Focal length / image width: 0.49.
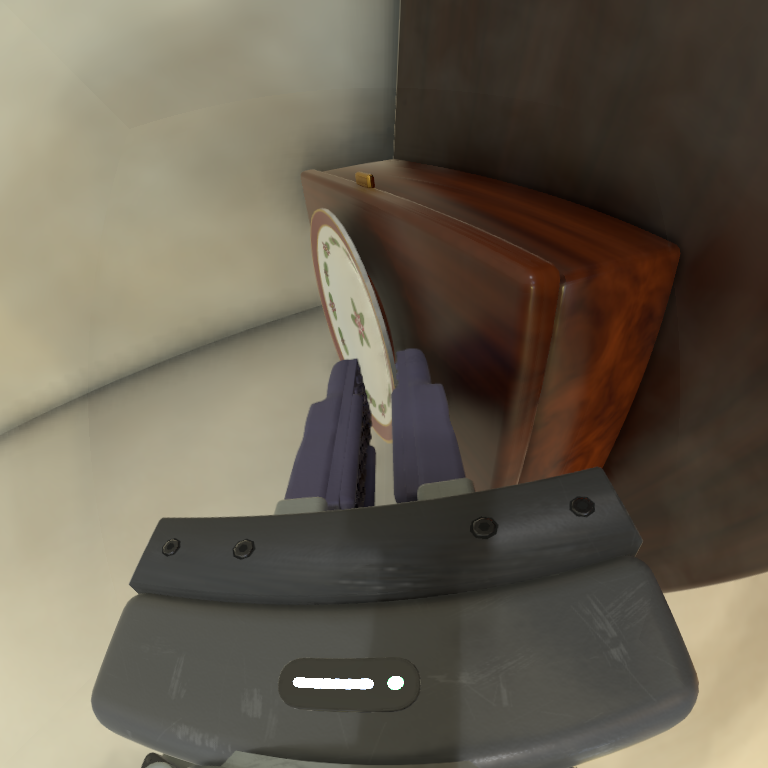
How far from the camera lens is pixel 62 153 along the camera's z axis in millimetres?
170

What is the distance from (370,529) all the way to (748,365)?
0.451 feet

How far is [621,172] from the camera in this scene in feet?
0.370

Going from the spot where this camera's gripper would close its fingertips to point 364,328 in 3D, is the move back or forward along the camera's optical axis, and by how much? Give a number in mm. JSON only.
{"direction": "forward", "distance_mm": 60}

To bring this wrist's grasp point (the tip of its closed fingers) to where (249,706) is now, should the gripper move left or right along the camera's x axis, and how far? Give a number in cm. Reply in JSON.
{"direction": "left", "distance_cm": 1.8}

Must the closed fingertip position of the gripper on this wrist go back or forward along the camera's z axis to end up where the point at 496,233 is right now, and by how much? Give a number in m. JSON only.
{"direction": "back", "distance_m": 0.042}

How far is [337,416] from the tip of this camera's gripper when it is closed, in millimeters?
45

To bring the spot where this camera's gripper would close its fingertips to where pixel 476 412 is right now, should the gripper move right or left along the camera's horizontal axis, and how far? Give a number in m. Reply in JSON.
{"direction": "right", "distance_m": 0.032}

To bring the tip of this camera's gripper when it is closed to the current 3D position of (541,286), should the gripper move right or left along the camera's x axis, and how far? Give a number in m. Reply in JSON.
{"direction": "right", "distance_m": 0.037}

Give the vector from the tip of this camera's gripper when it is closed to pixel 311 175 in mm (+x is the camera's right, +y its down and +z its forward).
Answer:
(-52, -151, 88)

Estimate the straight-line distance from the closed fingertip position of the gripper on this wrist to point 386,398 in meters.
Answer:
0.056

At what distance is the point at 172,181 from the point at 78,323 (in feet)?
0.595

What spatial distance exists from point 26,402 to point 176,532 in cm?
47.6

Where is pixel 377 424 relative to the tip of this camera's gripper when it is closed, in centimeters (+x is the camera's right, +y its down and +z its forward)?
(-0.4, 2.6, 8.6)

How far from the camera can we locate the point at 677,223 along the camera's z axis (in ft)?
0.327

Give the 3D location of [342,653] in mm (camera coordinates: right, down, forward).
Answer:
(-6, 37, 42)

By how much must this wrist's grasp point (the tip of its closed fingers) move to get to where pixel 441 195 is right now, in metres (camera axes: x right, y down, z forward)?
(0.027, -0.088, 0.005)

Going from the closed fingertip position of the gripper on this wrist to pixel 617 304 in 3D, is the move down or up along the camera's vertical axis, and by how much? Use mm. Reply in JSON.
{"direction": "up", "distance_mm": 25}

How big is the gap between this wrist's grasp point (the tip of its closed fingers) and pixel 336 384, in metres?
0.028

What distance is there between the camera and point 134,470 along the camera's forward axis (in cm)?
32.3
